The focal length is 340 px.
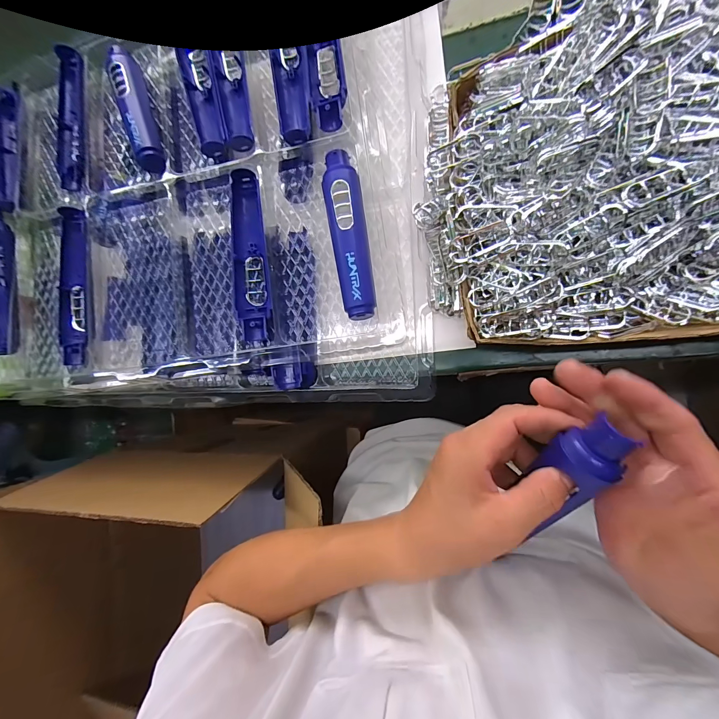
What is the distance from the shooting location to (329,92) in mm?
352

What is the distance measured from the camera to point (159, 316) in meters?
0.381

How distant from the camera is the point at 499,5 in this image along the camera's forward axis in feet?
1.103

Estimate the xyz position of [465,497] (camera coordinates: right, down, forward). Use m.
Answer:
(0.069, 0.090, 0.222)

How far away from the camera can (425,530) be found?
0.233m

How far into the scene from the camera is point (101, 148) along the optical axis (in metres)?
0.418

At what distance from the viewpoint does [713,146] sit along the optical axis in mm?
241

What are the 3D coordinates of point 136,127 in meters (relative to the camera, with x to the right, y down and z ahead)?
(-0.240, -0.249, 0.366)

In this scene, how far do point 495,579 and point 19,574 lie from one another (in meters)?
0.664

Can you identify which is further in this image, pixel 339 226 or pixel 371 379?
pixel 371 379

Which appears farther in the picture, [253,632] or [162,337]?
[162,337]

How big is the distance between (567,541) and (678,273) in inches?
9.50

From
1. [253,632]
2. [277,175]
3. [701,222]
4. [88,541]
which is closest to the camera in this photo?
[701,222]

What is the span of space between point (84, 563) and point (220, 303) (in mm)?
559

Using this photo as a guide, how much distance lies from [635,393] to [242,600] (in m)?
0.352

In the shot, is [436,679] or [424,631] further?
[424,631]

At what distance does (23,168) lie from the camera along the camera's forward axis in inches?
16.75

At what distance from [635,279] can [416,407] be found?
311 millimetres

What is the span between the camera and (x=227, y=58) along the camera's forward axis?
0.374 m

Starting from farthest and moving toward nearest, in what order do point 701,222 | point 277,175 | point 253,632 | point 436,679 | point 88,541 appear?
point 88,541 → point 277,175 → point 253,632 → point 701,222 → point 436,679

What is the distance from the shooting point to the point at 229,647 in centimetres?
26.6

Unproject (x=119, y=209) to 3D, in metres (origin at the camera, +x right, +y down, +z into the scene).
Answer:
(-0.280, -0.175, 0.398)

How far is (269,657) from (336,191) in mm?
420
